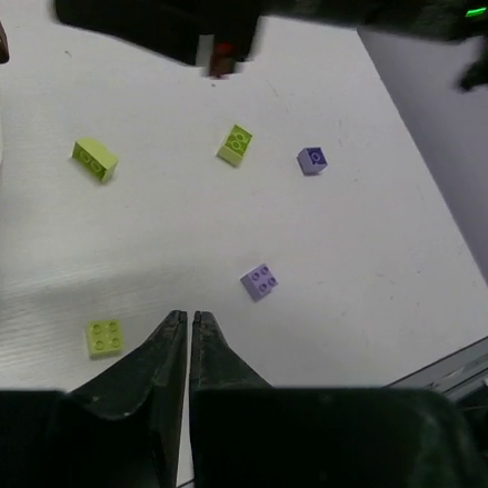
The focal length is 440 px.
Trimming a strip off just one side edge, which side, left or right, would you crop to cut out the lavender lego located at column 257, row 280 but keep the pale yellow-green plastic brick located at column 95, row 156?
=> Right.
Suppose a robot labels objects in order along a horizontal pass, and the lavender lego located at column 257, row 280 gets a later label than the pale yellow-green plastic brick located at column 95, row 156. Did it start at the left or right?
=> Left.
